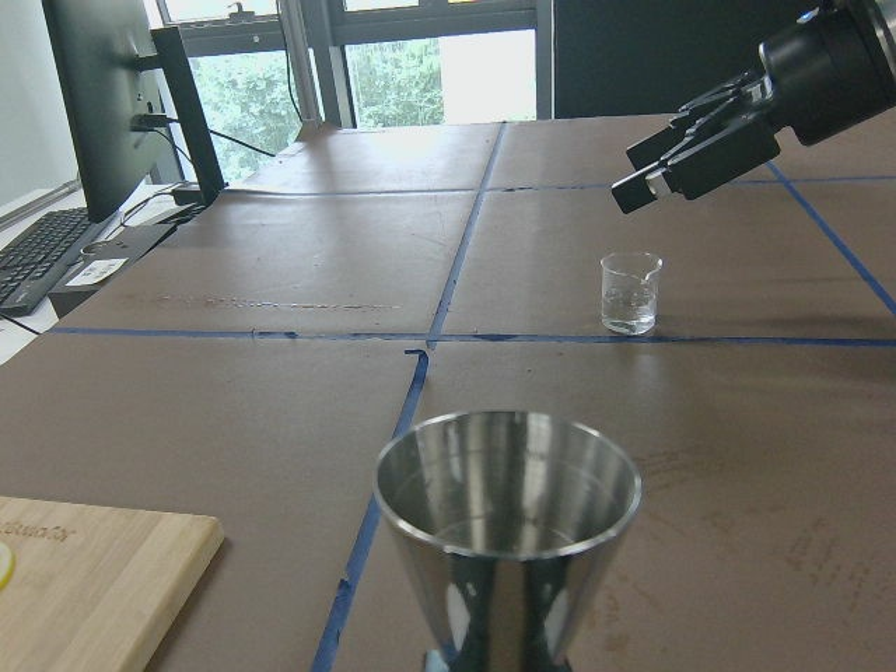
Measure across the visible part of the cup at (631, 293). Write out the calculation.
Real span ≈ 4.5 cm
Endpoints: (602, 293), (657, 293)
Apparent span = 657 - 602 = 55 px
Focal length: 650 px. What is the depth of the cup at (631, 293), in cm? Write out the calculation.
Depth = focal length * real span / apparent span = 650 * 4.5 / 55 = 53.2 cm
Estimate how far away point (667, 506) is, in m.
0.39
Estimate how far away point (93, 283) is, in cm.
83.1
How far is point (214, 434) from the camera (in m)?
0.49
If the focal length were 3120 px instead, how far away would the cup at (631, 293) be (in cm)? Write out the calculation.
Depth = focal length * real span / apparent span = 3120 * 4.5 / 55 = 255.3 cm
